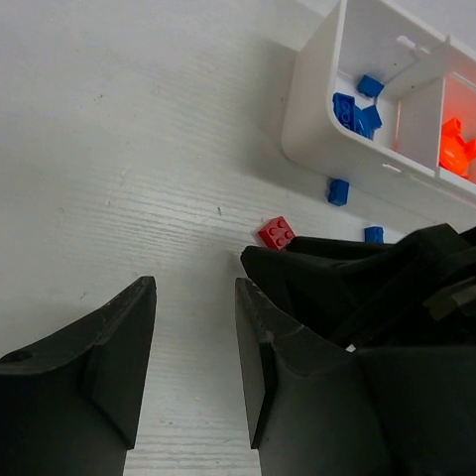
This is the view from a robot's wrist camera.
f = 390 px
If a person looks straight into the lens, is the red lego at (276,233) on their left side relative to the small blue square brick at (375,232)?
No
Trading the positions of the red lego at (276,233) and the small blue square brick at (375,232), which of them, the small blue square brick at (375,232) or the red lego at (276,233), moves to the left?
The small blue square brick
